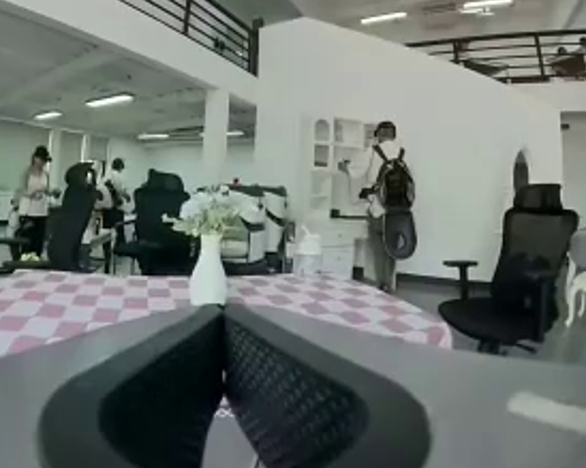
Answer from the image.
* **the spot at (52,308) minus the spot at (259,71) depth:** -3.32 m
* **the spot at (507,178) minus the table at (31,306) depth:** 2.59 m
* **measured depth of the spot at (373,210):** 3.22 m
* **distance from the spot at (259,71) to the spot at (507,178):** 3.27 m
